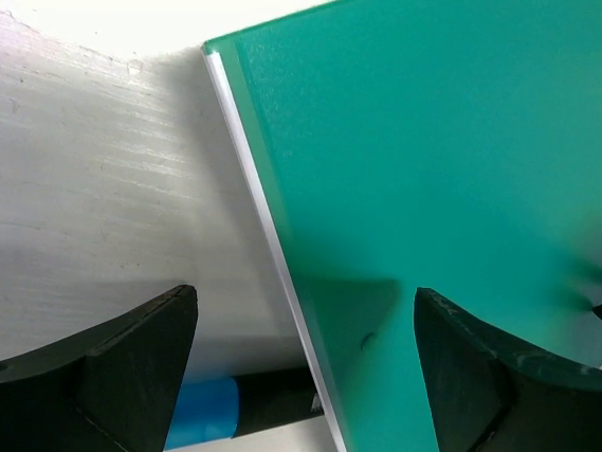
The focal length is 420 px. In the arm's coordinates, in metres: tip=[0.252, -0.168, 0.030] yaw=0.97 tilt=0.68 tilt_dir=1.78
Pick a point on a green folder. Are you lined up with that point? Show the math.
Green folder: pixel (437, 140)
Spot straight below the gripper: (302, 296)
Offset right in the picture ≈ 0.054 m
Offset up in the picture ≈ 0.052 m
Picture right, in the arm's axes = (cos(yaw), sin(yaw)) = (cos(0.97), sin(0.97)) = (0.565, 0.825)
Picture up, in the arm's axes = (-sin(yaw), cos(yaw)) = (-0.825, 0.565)
Move = offset right · picture right + offset up · picture up = 0.054 · (0.565, 0.825) + 0.052 · (-0.825, 0.565) = (-0.012, 0.074) m
New position = tip + move = (0.252, -0.168) + (-0.012, 0.074) = (0.240, -0.094) m
Distance to move = √((-0.012)² + 0.074²) = 0.075 m
Lined up (within 0.02 m)? 0.075 ≥ 0.02, so no
